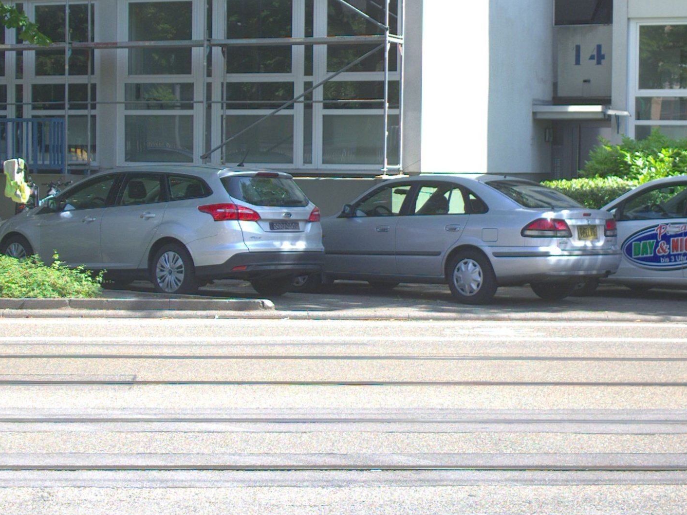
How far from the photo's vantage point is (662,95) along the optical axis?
32.0 meters

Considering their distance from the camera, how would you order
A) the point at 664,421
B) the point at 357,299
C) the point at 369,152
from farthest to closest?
the point at 369,152 > the point at 357,299 > the point at 664,421

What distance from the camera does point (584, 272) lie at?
59.0 ft

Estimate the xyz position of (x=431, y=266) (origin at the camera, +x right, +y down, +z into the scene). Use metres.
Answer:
(0.98, 0.10, 18.70)

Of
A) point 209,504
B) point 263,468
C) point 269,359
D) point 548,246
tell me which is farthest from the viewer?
point 548,246

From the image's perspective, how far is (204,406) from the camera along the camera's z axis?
10.3 metres

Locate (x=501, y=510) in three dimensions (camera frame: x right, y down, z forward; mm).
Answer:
(704, 1122, 7488)

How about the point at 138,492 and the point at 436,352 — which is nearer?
the point at 138,492

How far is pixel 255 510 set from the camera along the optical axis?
300 inches

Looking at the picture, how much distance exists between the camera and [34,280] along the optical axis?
56.4 feet

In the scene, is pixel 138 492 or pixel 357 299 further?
pixel 357 299

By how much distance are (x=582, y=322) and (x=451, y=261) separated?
7.34ft

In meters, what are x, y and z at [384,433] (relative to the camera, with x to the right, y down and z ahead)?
(0.24, 1.00, 9.53)

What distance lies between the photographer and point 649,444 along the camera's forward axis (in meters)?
9.40

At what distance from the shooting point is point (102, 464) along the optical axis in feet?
27.7

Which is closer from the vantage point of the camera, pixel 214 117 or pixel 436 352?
pixel 436 352

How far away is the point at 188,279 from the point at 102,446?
29.7ft

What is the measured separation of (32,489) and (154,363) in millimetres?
4733

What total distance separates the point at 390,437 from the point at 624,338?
20.6 ft

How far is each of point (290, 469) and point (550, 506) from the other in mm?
1461

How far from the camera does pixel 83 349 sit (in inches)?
540

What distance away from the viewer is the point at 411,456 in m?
8.85

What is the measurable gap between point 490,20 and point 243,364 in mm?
17069
